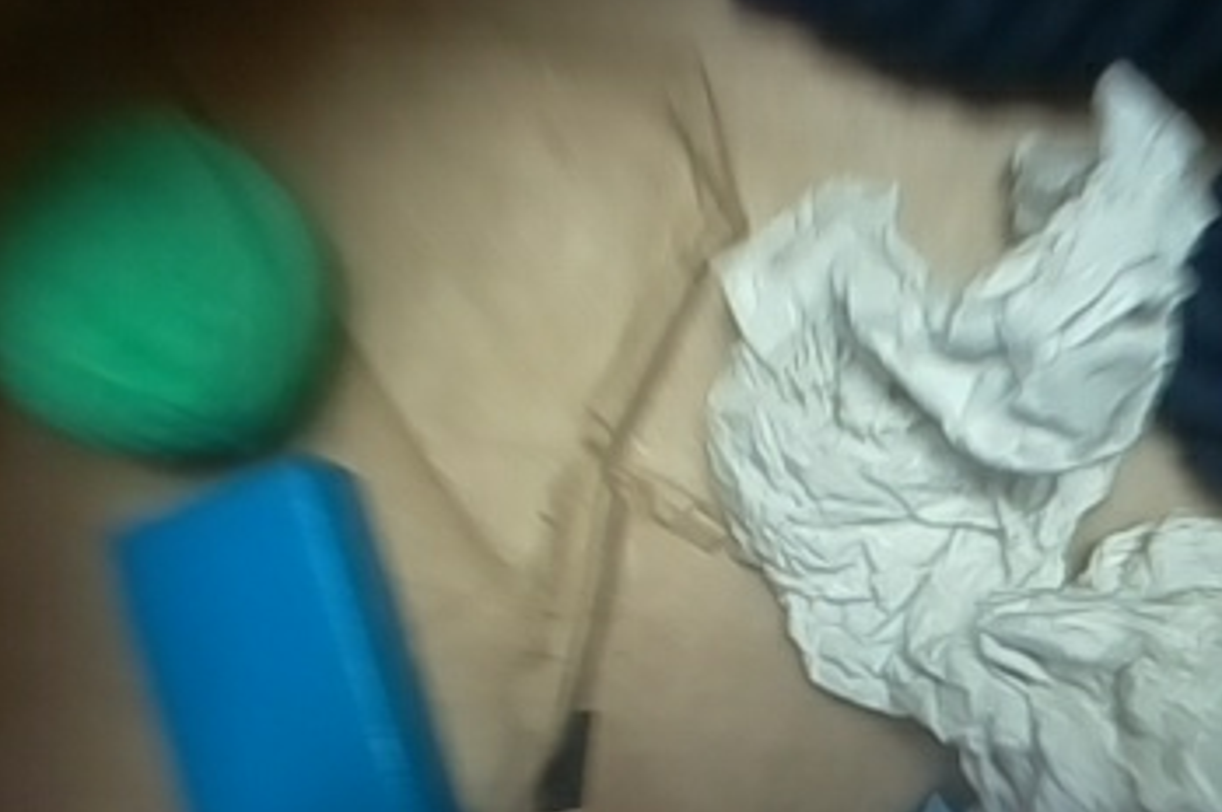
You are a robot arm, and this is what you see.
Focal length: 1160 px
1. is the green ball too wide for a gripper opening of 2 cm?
Yes.
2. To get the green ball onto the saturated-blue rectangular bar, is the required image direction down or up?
Down.
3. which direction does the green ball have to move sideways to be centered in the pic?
Right.
